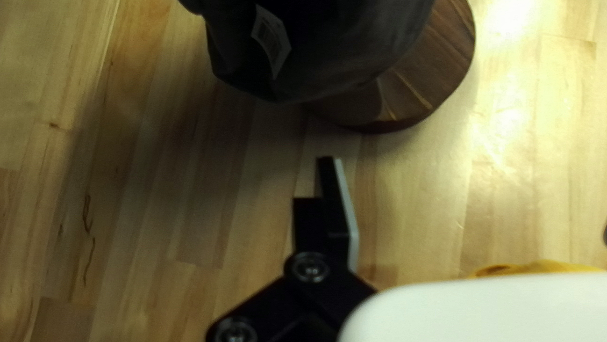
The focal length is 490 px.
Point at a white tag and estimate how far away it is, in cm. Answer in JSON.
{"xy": [270, 34], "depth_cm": 25.8}
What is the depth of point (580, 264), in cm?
38.5
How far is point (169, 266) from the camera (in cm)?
39.5
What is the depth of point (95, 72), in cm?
42.7
